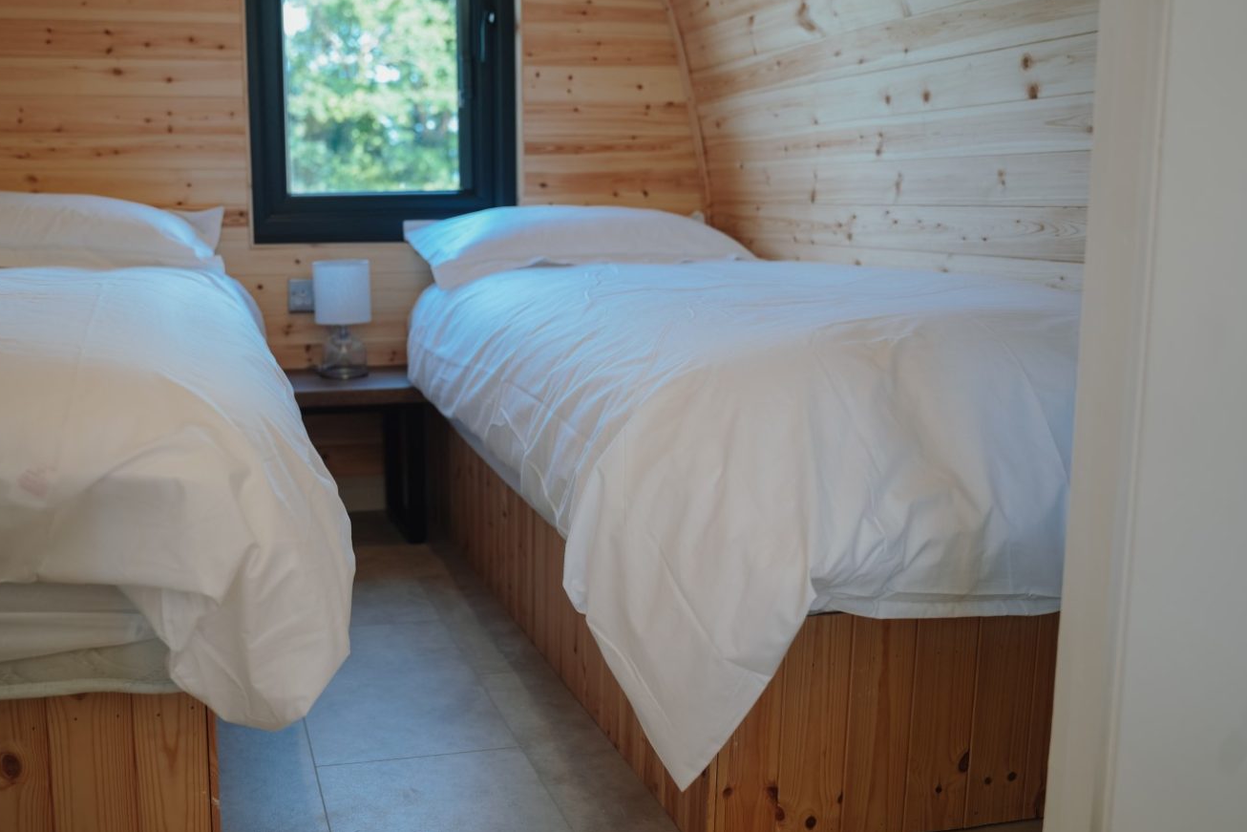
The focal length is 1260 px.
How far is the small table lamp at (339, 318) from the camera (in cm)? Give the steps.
Edges: (341, 259), (344, 380)
True span ≈ 32.2 cm
Apparent span = √((344 − 341)² + (380 − 259)²) = 121 px
Depth = focal length × true span / apparent span = 1260 × 32.2 / 121 = 335.3 cm
